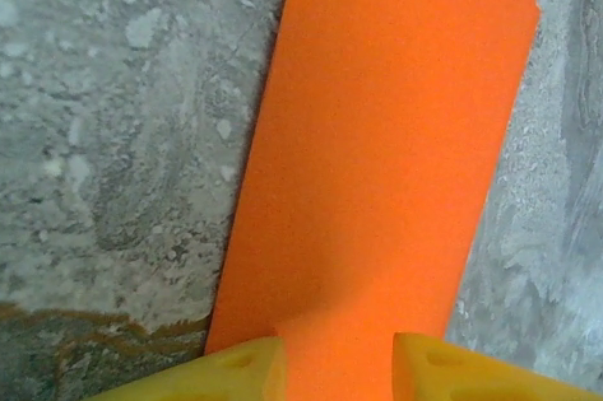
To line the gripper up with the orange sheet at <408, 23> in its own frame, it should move 14 mm to the right and 56 mm up.
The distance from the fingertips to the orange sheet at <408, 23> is 66 mm.
